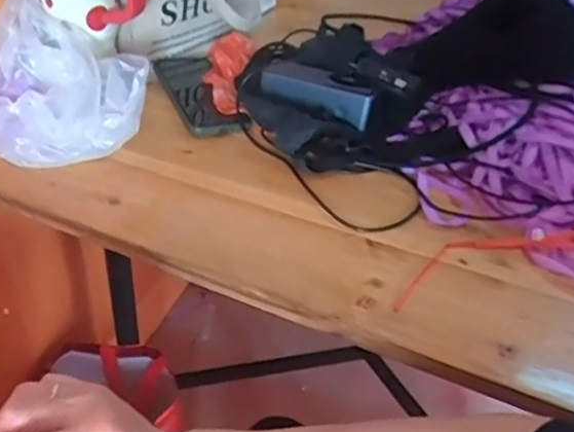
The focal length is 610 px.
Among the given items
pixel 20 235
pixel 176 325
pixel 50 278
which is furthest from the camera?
pixel 176 325

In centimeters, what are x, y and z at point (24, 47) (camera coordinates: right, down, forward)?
(-28.6, -18.3, 62.6)

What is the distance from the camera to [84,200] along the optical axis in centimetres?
57.6

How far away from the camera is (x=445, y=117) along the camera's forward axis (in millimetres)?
673

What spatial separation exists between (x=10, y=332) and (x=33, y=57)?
0.427m

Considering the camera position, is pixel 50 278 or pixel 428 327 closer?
pixel 428 327

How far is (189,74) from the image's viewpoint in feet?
2.671

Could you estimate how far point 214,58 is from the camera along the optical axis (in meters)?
0.762

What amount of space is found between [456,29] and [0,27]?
0.570m

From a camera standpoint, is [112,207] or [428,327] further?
[112,207]

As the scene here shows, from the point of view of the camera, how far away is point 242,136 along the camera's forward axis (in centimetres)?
67.7

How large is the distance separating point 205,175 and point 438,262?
0.239 metres

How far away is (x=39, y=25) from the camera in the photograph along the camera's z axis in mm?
650

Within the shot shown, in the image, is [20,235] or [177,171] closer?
[177,171]

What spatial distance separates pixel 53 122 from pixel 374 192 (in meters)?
0.327

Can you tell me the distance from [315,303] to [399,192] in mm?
180

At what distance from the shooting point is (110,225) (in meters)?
0.544

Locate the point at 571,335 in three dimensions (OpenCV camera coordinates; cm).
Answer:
(21.5, 9.0, 49.6)

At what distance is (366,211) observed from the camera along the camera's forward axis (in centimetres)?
58.5

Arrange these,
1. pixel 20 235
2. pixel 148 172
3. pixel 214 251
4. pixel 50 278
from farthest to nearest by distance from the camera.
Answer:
pixel 50 278, pixel 20 235, pixel 148 172, pixel 214 251

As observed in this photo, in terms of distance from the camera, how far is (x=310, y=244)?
0.552 meters

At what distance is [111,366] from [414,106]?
64.6 cm

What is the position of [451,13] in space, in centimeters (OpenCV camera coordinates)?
(22.3, -27.7, 85.2)
